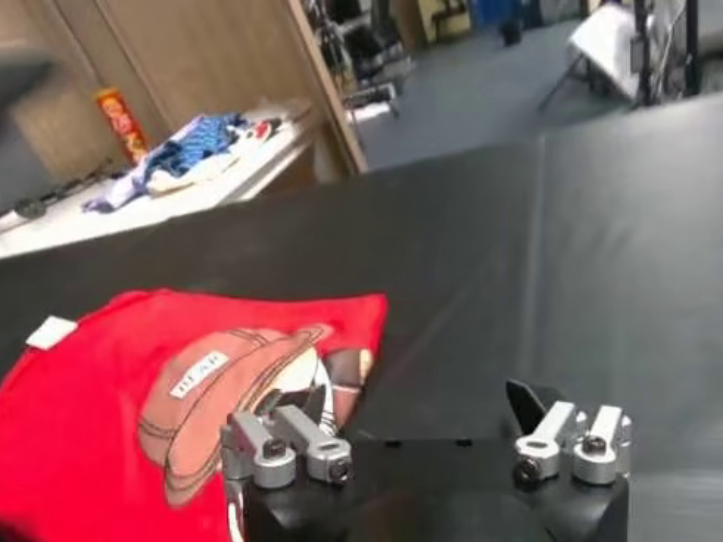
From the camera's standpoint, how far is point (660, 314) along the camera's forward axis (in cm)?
25.3

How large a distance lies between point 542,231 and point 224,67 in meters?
1.32

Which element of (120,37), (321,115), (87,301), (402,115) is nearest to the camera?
(87,301)

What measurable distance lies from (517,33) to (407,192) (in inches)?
223.97

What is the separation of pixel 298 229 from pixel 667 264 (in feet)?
1.24

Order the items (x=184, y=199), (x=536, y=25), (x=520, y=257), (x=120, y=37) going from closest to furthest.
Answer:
(x=520, y=257) < (x=184, y=199) < (x=120, y=37) < (x=536, y=25)

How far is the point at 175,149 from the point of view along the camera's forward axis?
998 mm

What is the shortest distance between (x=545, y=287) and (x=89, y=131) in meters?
1.81

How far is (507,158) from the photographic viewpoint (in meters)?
0.51

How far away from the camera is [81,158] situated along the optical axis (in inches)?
67.35

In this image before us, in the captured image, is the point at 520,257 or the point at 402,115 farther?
the point at 402,115

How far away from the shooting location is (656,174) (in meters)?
0.37

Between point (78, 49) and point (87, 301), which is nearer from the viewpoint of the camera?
point (87, 301)

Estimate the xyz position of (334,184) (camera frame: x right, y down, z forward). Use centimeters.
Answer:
(-3.3, -11.2, 64.0)

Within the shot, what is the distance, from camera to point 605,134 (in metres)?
0.47

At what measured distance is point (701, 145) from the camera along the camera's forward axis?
0.38 meters

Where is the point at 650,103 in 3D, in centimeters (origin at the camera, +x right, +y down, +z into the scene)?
(119.3, -69.1, 192.3)

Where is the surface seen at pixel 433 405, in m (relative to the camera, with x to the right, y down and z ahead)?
(0.040, 0.074, 0.264)

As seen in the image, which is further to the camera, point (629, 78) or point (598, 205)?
point (629, 78)

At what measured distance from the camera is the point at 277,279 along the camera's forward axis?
469 millimetres

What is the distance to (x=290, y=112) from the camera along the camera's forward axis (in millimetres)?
1164

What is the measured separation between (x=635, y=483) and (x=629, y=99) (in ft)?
10.01

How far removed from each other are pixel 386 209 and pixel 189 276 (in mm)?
233
